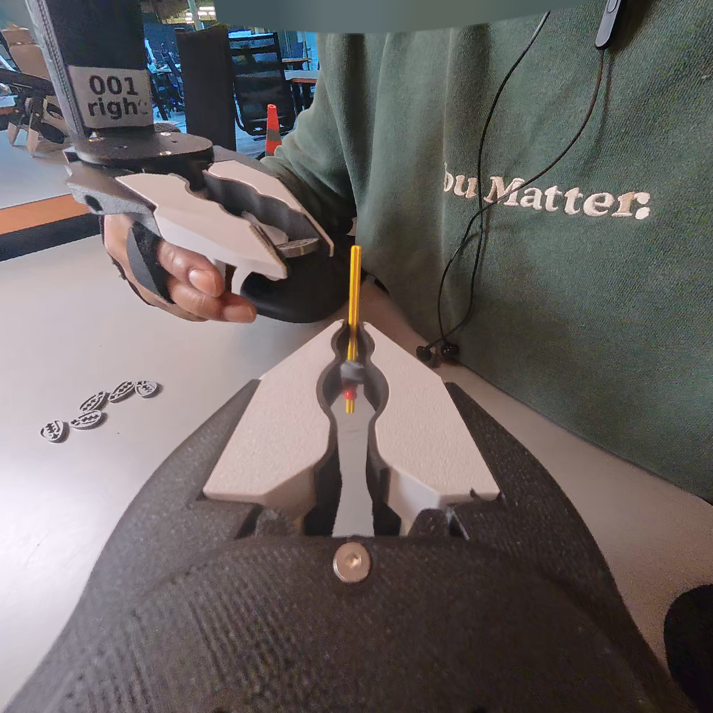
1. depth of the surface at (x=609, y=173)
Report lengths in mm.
150
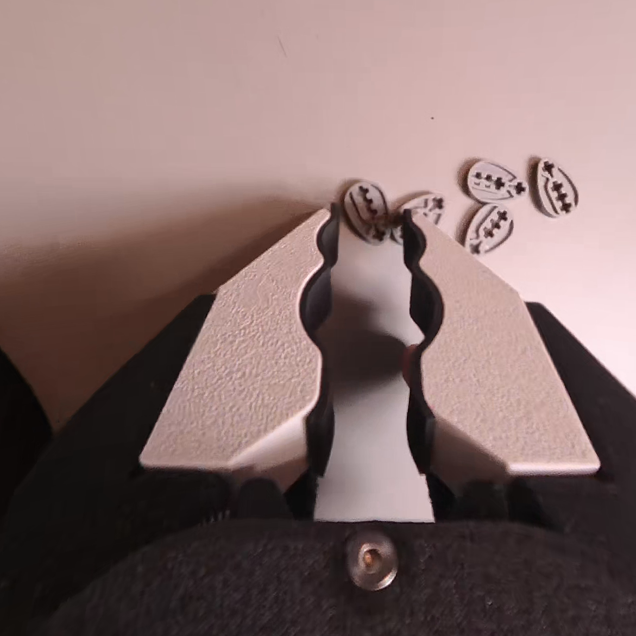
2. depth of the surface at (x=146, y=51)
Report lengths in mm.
150
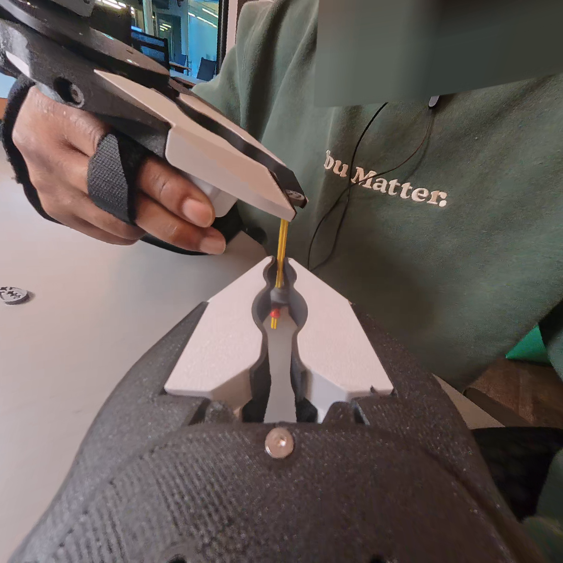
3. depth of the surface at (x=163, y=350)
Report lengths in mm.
75
